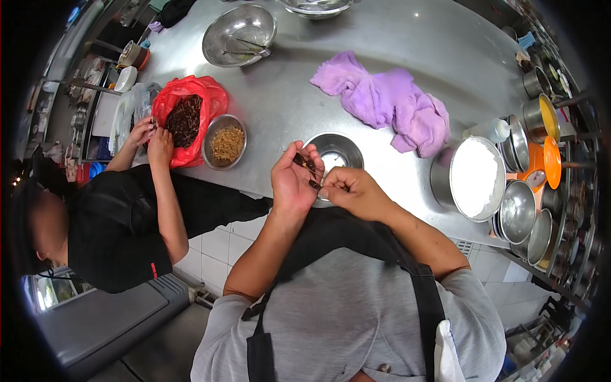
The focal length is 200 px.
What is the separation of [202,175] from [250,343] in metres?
0.543

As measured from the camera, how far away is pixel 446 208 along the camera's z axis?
1.467 feet

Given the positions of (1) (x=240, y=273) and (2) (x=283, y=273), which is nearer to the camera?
(2) (x=283, y=273)

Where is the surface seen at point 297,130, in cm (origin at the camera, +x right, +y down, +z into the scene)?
(-3.4, -17.2, 49.8)

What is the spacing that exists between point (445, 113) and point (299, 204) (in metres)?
0.442

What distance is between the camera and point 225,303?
0.289m

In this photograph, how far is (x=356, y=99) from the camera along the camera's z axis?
0.430 metres

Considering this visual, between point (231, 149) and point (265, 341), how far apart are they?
0.485 m

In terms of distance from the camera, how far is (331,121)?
1.583 feet

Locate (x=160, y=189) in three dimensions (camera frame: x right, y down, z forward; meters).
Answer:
(-0.406, -0.016, 0.417)

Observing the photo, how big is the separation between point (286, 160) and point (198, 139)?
305 millimetres

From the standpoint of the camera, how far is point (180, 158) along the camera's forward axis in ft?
1.568

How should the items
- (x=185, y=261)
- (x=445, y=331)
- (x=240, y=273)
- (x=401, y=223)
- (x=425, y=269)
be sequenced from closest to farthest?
(x=445, y=331) → (x=425, y=269) → (x=401, y=223) → (x=240, y=273) → (x=185, y=261)

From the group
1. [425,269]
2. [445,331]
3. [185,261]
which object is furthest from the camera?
[185,261]

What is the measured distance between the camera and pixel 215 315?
0.857ft

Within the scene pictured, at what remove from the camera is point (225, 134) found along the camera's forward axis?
0.509 meters

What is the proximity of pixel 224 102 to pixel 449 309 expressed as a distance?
693 mm

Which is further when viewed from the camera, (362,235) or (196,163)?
(196,163)

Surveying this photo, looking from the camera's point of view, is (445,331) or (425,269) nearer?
(445,331)

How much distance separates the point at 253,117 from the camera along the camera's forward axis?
1.696ft

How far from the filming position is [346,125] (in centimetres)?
47.9

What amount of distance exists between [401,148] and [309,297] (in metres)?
0.417

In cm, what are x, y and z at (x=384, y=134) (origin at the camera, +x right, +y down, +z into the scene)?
(19.2, -15.7, 46.9)
